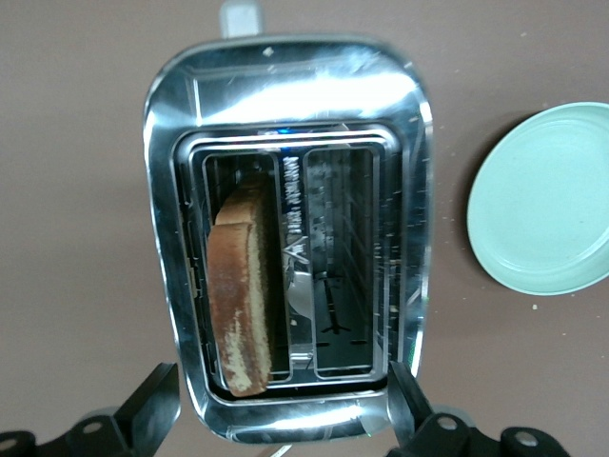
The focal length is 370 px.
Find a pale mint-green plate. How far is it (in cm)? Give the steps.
Position in the image: (538, 208)
Edge pixels: (538, 114), (538, 294)
Apparent size = 294 - 114 = 180 px
Actual size ≈ 19.2 cm
Depth = focal length × actual size / apparent size = 370 × 19.2 / 180 = 39.5 cm
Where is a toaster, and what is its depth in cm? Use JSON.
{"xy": [324, 114], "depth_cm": 18.2}
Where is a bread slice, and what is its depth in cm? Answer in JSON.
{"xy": [238, 249], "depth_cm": 17.2}
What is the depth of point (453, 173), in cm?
38.2
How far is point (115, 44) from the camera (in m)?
0.331
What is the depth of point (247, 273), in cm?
17.2
